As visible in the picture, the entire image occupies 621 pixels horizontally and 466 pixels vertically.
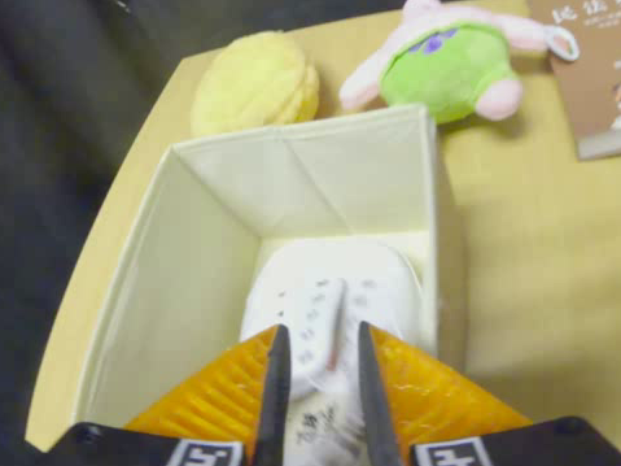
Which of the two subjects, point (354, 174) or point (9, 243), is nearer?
point (354, 174)

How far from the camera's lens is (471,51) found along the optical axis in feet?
1.062

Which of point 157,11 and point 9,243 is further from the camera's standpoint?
point 157,11

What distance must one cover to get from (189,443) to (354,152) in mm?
228

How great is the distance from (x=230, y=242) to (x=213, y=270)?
0.036 m

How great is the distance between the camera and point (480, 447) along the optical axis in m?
0.071

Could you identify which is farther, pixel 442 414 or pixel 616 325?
pixel 616 325

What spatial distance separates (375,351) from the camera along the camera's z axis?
134mm

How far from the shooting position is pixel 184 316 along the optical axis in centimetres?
31.2

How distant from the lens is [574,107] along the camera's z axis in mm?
326

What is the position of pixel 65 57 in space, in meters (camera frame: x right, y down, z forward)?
(-0.472, -0.353, 0.641)

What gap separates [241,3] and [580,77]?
0.652m

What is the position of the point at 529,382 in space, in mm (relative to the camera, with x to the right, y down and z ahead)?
(166, 142, 285)

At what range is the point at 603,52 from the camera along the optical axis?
0.323 m

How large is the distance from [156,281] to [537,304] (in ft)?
0.951

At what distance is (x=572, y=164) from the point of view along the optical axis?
0.338 metres

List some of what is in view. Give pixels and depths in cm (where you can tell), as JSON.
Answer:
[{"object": "open cream fabric storage box", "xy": [170, 257], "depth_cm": 29.9}, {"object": "yellow plush ball", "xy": [256, 81], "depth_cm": 42.6}, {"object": "white shoe", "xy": [333, 290]}]

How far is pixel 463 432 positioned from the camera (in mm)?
86
